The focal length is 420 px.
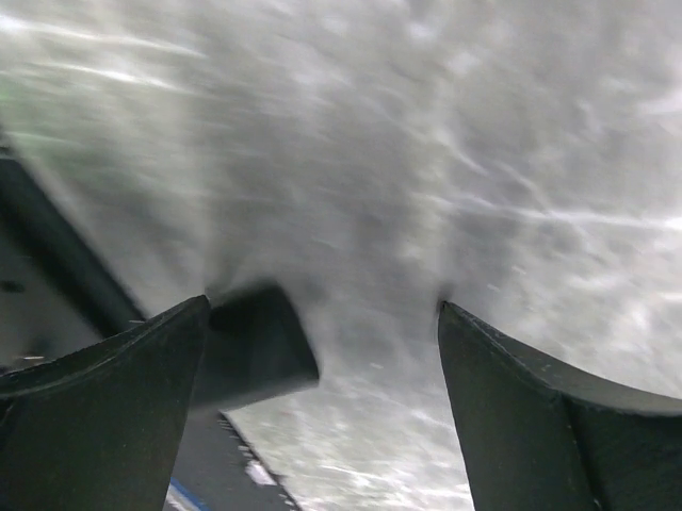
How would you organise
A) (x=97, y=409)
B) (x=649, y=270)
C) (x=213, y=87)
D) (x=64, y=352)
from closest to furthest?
(x=97, y=409), (x=213, y=87), (x=649, y=270), (x=64, y=352)

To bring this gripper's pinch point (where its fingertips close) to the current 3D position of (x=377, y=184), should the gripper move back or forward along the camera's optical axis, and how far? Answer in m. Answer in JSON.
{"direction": "back", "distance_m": 0.029}

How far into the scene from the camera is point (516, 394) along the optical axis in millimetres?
83

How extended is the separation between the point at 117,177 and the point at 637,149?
0.146m

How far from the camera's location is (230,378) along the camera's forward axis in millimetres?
174

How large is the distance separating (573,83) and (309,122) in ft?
0.216

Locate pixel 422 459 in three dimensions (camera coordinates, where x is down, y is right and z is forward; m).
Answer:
(0.108, 0.045, 0.223)

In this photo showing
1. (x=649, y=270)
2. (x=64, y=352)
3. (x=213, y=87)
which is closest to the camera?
(x=213, y=87)

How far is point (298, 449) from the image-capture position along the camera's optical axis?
0.224m

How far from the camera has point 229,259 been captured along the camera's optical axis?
14.1 cm

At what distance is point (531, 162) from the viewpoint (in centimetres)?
11.4

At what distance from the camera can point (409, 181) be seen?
0.391 feet

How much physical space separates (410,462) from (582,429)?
18.7cm

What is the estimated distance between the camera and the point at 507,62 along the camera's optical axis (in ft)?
0.322

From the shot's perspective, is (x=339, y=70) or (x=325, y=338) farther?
(x=325, y=338)

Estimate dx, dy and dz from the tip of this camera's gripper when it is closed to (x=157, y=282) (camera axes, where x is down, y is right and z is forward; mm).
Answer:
(-9, -60, 1)

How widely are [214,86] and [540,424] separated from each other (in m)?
0.104

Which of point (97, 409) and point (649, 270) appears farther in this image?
point (649, 270)

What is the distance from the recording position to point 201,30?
97 mm

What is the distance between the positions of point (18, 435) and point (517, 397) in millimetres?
86

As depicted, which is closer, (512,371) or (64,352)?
(512,371)

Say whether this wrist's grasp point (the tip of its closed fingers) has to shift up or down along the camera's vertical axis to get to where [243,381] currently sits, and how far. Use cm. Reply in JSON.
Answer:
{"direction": "down", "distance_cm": 3.4}

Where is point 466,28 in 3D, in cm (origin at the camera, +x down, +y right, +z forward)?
(-5.2, 2.9, 9.4)

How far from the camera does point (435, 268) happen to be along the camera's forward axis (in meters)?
0.139

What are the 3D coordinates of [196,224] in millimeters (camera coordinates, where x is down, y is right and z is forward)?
(-11, -46, 133)

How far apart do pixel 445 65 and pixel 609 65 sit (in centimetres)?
3.8

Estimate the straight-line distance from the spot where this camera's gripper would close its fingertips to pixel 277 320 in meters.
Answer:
0.021
